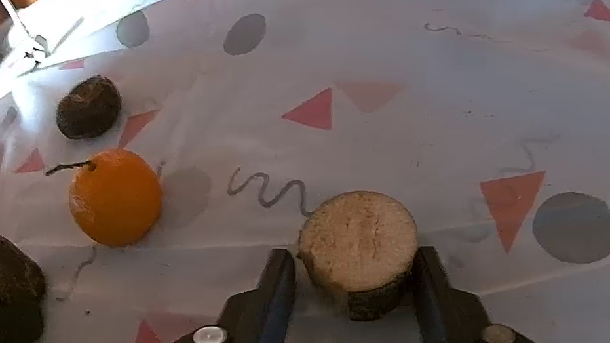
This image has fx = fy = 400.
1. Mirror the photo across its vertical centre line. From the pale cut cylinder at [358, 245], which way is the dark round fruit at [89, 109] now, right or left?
right
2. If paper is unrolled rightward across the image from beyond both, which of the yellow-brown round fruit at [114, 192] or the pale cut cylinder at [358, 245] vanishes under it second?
the pale cut cylinder
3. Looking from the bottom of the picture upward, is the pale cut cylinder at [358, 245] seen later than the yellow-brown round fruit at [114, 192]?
no
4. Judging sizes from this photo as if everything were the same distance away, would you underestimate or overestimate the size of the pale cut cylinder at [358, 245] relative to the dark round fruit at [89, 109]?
overestimate
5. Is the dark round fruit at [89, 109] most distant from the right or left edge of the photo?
right
